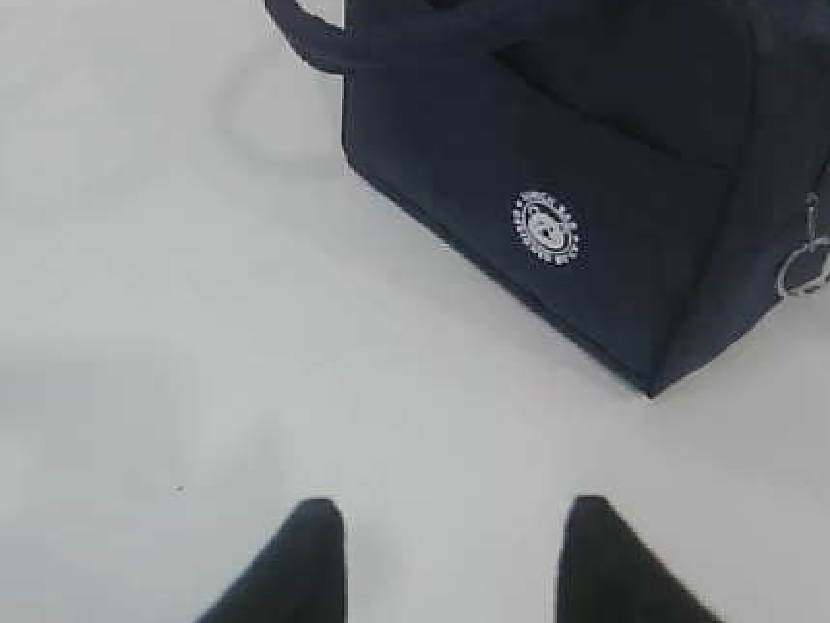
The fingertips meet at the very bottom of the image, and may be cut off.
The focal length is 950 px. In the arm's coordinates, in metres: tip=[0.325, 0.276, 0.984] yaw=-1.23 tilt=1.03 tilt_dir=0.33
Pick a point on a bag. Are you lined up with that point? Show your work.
Bag: at (629, 97)
Spot straight below the gripper: below the image
Error right in the image: about 0.063 m
Error up in the image: about 0.208 m
Image right, in the arm's axes = (cos(yaw), sin(yaw)) = (cos(-1.23), sin(-1.23)) = (0.334, -0.942)
Image up, in the arm's axes = (-sin(yaw), cos(yaw)) = (0.942, 0.334)
Move = error right * image right + error up * image up = 0.063 * (0.334, -0.942) + 0.208 * (0.942, 0.334) = (0.217, 0.010) m
Goal = tip + move = (0.325, 0.276) + (0.217, 0.010) = (0.542, 0.286) m
Length of the move = sqrt(0.217^2 + 0.010^2) = 0.217 m
Lined up (within 0.02 m)? 0.217 >= 0.02, so no
